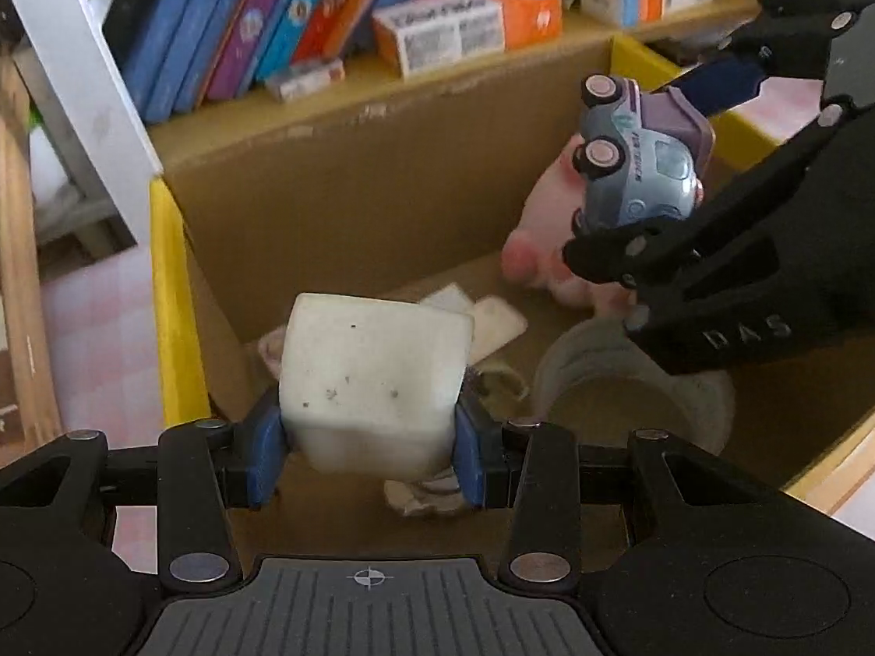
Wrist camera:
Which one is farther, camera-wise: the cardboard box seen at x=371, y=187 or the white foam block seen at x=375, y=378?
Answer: cardboard box
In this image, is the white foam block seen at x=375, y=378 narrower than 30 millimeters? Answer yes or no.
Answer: no
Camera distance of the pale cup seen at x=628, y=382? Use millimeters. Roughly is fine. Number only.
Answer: 251
